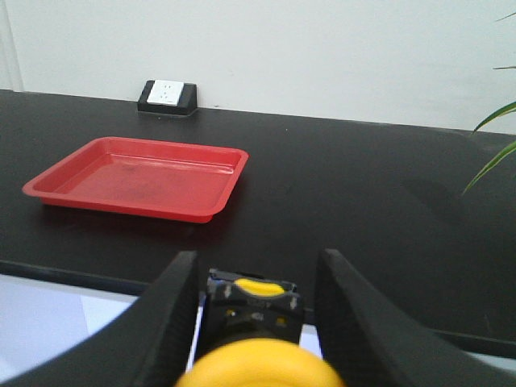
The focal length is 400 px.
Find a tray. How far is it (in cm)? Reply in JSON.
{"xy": [129, 211], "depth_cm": 63.0}
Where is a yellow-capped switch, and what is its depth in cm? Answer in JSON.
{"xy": [257, 367], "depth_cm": 12.2}
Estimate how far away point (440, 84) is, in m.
1.046
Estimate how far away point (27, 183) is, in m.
0.667
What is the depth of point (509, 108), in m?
0.712
